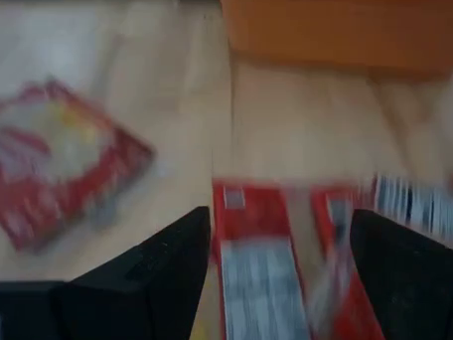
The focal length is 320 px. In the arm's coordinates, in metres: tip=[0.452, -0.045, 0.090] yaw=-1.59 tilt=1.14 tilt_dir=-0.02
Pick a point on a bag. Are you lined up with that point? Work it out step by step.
Bag: at (254, 274)
Where the gripper would land if it went straight down: (278, 296)
Error right in the image ≈ -0.011 m
Error up in the image ≈ 0.010 m
Image right, in the arm's axes = (cos(yaw), sin(yaw)) = (cos(-1.59), sin(-1.59)) = (-0.019, -1.000)
Image up, in the arm's axes = (-sin(yaw), cos(yaw)) = (1.000, -0.019)
Move = error right × image right + error up × image up = -0.011 × (-0.019, -1.000) + 0.010 × (1.000, -0.019) = (0.010, 0.011) m
Target = tip + move = (0.452, -0.045) + (0.010, 0.011) = (0.462, -0.034) m
Length of the move = √(0.010² + 0.011²) = 0.015 m
Lined up (within 0.02 m)? 0.015 < 0.02, so yes
